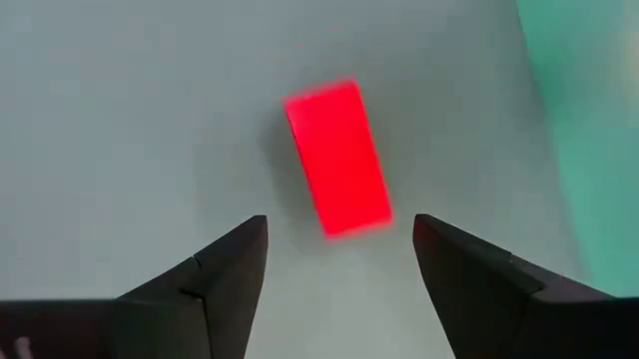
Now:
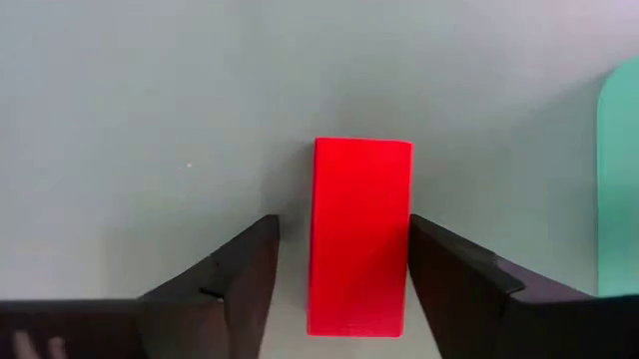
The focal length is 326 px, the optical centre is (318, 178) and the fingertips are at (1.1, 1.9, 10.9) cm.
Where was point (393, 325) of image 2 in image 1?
[389, 215]
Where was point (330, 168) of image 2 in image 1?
[306, 133]
